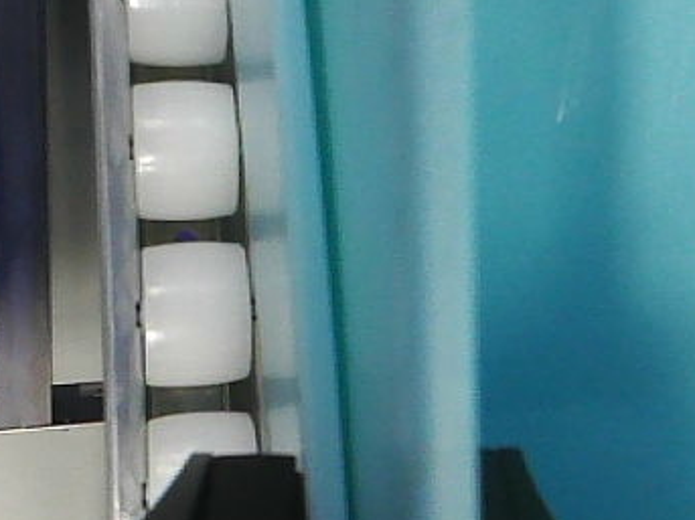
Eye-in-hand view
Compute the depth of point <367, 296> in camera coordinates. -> 8.2 centimetres
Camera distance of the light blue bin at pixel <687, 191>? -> 21.6 centimetres
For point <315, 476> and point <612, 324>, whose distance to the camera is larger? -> point <612, 324>
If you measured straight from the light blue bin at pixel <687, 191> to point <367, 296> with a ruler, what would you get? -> 15.3 centimetres
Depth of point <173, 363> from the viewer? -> 21.1 centimetres
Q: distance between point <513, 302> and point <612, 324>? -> 2.2 centimetres
